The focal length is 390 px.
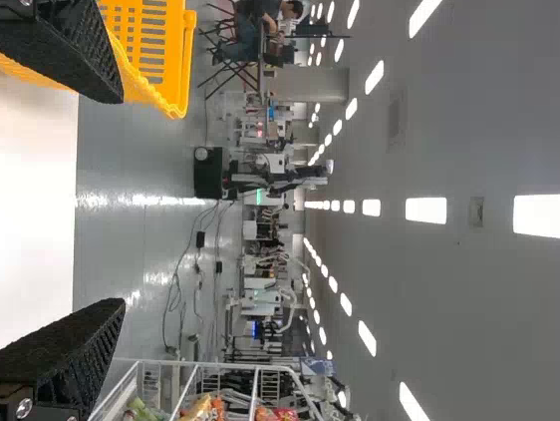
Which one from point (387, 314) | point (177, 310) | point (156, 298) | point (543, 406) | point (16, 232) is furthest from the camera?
point (387, 314)

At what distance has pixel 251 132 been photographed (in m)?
7.715

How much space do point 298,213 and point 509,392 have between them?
22.629 feet

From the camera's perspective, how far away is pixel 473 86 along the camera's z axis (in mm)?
3496

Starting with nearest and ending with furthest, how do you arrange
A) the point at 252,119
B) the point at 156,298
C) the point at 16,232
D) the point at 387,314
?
1. the point at 16,232
2. the point at 156,298
3. the point at 387,314
4. the point at 252,119

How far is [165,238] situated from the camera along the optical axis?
11.533 ft

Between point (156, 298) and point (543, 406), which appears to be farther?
point (156, 298)

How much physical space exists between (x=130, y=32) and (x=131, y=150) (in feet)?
7.665

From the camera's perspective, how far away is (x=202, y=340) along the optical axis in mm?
5357

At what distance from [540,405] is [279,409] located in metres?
1.917

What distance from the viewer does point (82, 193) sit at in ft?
6.618

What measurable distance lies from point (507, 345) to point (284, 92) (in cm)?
616.8

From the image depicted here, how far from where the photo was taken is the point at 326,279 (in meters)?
9.419

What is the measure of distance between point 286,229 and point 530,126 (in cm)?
703.6

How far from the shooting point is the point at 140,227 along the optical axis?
114.30 inches

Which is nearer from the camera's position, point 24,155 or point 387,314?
point 24,155

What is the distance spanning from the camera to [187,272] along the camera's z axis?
4371 millimetres

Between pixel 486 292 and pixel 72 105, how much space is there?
11.324ft

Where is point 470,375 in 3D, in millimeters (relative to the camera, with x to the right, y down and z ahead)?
(1696, 1471, 3505)

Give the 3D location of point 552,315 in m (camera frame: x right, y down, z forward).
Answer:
(1.719, 0.665, 2.473)

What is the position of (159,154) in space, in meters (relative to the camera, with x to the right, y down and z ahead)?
(-1.003, -0.473, 3.267)

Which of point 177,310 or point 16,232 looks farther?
point 177,310

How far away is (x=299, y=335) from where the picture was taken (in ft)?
33.128
